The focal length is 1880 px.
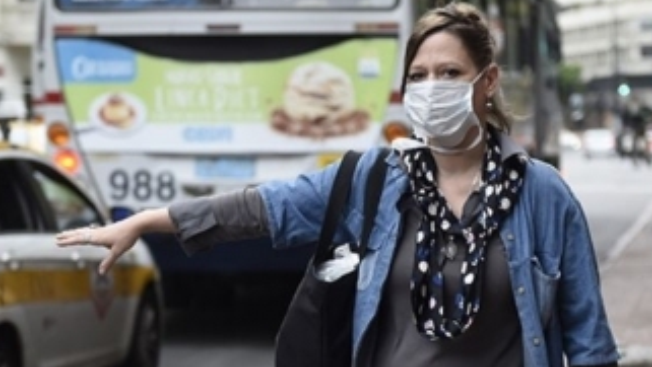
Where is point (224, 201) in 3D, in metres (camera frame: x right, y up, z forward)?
(-0.23, -0.04, 4.19)

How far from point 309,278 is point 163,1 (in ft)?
33.1

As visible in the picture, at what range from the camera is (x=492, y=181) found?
408 cm

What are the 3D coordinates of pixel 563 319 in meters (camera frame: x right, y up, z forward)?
(0.52, -0.30, 4.09)

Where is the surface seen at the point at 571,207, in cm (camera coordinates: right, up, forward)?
(54, -5, 409)

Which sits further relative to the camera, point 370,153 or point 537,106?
point 537,106

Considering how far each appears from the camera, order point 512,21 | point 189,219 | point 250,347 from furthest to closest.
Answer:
point 512,21 → point 250,347 → point 189,219

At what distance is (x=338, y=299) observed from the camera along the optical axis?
164 inches

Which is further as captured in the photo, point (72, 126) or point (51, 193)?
point (72, 126)

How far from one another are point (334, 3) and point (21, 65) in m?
39.7

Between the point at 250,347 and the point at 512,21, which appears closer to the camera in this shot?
the point at 250,347

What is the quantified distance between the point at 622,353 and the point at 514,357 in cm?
478

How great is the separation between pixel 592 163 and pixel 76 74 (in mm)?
58475

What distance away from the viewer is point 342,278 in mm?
4132

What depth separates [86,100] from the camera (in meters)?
14.2

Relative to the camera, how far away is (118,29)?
14080mm

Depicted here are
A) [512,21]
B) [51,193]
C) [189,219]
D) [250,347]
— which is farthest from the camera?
[512,21]

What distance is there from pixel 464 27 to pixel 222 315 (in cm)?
1220

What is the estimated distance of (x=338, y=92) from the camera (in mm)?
13885

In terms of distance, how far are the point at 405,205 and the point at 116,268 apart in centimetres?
715

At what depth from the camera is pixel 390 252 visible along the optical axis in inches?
161

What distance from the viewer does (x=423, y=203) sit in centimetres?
408

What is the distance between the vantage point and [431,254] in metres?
4.03
